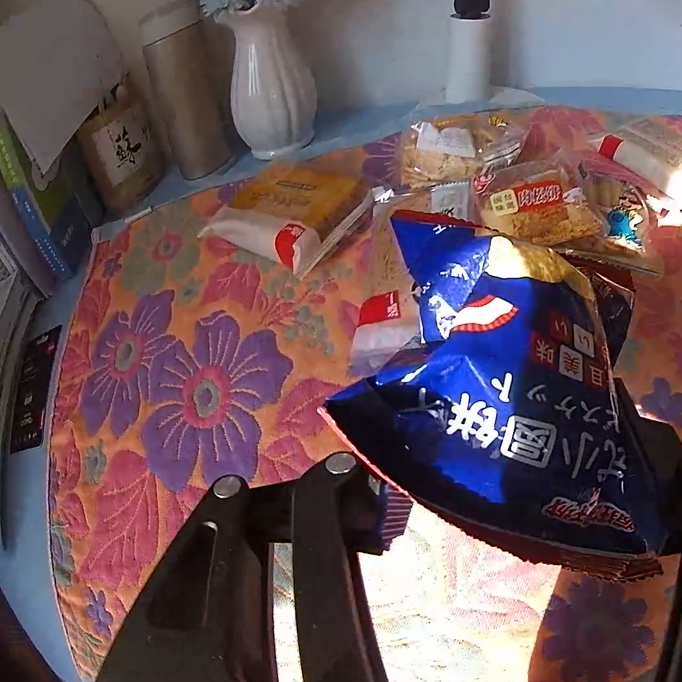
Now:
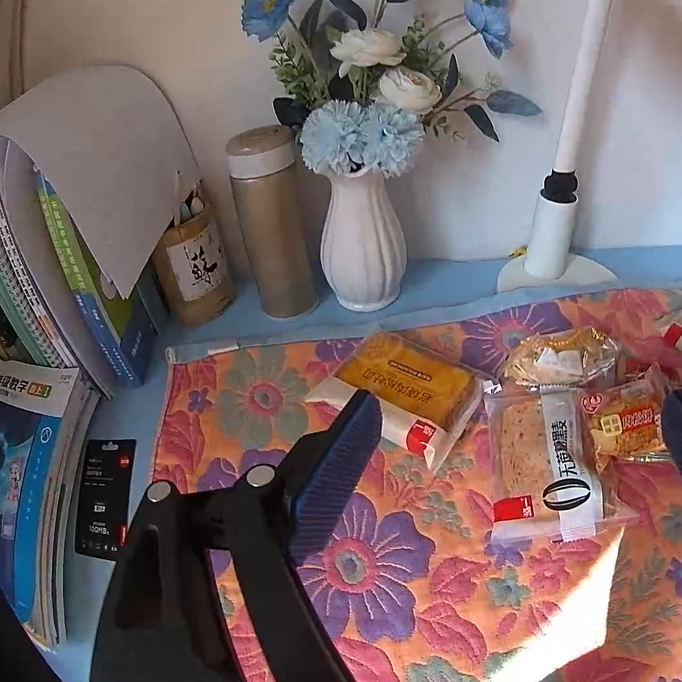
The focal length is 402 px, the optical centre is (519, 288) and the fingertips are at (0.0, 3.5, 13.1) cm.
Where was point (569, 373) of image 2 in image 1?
[458, 156]
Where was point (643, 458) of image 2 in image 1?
[552, 248]
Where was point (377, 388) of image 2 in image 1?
[260, 205]
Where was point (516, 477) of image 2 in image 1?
[387, 273]
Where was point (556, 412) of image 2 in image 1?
[444, 202]
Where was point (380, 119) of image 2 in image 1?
out of view
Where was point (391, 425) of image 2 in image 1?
[262, 234]
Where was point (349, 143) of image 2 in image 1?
out of view
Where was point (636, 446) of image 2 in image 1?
[541, 230]
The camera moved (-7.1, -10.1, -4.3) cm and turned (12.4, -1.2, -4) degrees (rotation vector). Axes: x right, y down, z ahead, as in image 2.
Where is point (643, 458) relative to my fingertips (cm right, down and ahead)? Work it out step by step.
In image 1: (552, 248)
Lens distortion: too large to triangulate
Estimated depth ≈ 29.6 cm
Right of the camera ≈ 10.1 cm
Down from the camera ≈ 13.9 cm
From the fingertips = (right, down, depth) - fingertips = (10.1, 13.9, 29.6) - (0.0, 3.5, 13.1) = (10.1, 10.4, 16.5) cm
Is that point where the fingertips would close? no
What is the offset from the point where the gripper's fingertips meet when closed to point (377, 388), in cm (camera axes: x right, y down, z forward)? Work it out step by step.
In image 1: (260, 205)
Lens distortion: too large to triangulate
Estimated depth ≈ 30.7 cm
Right of the camera ≈ -11.6 cm
Down from the camera ≈ 8.2 cm
From the fingertips = (right, down, depth) - fingertips = (-11.6, 8.2, 30.7) - (0.0, 3.5, 13.1) = (-11.6, 4.7, 17.6) cm
Is that point where the fingertips would close? no
